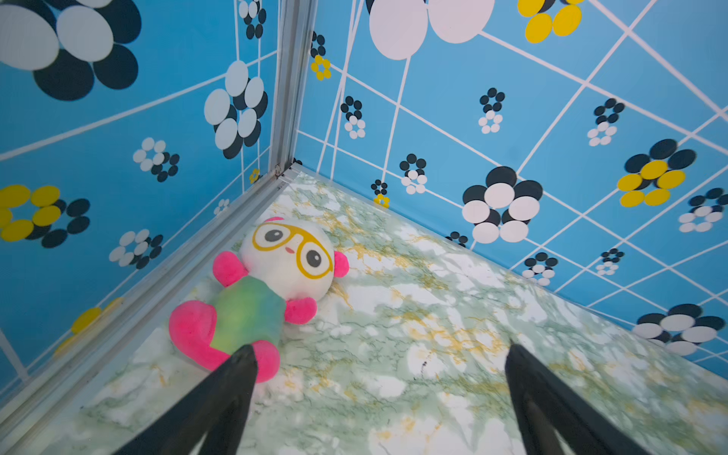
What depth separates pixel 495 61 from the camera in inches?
15.44

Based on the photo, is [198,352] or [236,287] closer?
[198,352]

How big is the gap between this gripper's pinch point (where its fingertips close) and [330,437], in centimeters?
25.5

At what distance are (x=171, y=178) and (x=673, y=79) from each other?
68.7cm

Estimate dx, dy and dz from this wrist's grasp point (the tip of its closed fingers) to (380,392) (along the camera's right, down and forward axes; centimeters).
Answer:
(0.1, 16.0, 22.2)

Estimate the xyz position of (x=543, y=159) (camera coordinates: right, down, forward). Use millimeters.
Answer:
(292, -85, 456)

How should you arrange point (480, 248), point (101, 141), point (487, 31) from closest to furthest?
point (101, 141) → point (487, 31) → point (480, 248)

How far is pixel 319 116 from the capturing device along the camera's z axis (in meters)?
0.51

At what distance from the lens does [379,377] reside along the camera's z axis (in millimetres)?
327

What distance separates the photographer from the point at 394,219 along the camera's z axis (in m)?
0.54

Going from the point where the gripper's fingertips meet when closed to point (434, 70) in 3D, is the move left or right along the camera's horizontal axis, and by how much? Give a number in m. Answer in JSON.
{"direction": "right", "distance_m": 0.090}

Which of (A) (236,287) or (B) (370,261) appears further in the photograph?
(B) (370,261)

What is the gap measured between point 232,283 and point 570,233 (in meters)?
0.60

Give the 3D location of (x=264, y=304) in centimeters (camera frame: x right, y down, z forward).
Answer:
(-12.5, 9.5, 27.7)

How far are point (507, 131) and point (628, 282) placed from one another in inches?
16.93

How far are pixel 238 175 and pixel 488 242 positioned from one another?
0.53 m

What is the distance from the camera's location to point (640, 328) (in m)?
0.61

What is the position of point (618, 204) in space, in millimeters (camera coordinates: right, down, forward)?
(438, -9, 469)

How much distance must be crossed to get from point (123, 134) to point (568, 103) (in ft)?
1.87

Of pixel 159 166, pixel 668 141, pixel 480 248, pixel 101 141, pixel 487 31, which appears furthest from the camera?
pixel 480 248

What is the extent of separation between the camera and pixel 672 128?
38.8cm

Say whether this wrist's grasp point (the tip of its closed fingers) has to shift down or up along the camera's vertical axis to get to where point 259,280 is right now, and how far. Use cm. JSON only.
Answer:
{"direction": "down", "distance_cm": 2.2}

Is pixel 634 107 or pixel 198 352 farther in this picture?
pixel 634 107

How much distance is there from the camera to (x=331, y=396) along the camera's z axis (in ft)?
0.97

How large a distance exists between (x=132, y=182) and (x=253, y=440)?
0.28 m

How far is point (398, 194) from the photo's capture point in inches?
22.19

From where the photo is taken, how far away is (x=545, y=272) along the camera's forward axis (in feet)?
1.92
